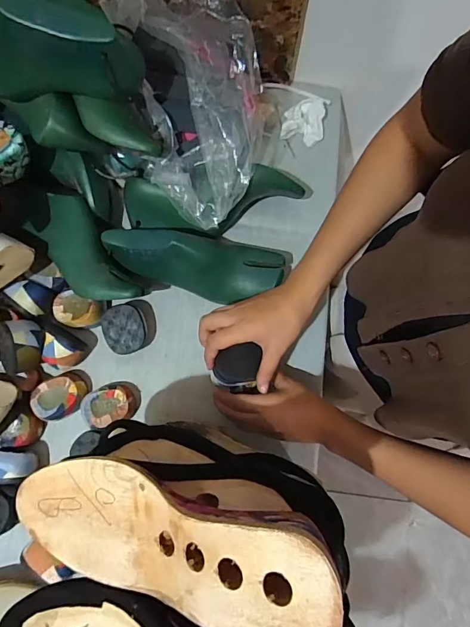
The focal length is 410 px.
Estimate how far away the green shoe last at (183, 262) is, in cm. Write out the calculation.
Edge pixels: (101, 239), (282, 281)
Actual size ≈ 23.2 cm
Size in pixels = √((282 - 101)² + (281 - 239)²) = 186 px
Depth = focal length · actual size / size in pixels = 410 · 23.2 / 186 = 51.1 cm
